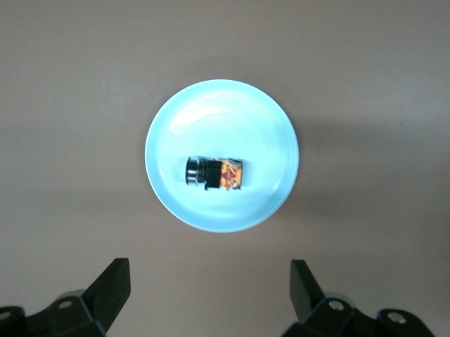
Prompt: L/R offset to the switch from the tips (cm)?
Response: Right 0.4 centimetres

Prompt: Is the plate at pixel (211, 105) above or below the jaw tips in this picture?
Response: Above

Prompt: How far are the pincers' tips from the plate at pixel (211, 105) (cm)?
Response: 21.7 centimetres

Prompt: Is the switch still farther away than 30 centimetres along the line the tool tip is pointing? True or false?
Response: False

